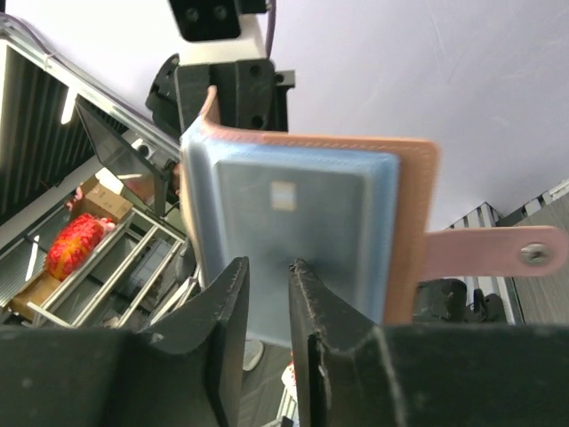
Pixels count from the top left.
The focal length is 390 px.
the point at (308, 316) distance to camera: 0.089m
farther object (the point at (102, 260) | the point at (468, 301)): the point at (102, 260)
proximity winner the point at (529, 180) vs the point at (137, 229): the point at (529, 180)
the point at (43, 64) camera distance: 0.726m
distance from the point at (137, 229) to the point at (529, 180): 4.190m
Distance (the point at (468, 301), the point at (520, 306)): 0.079m
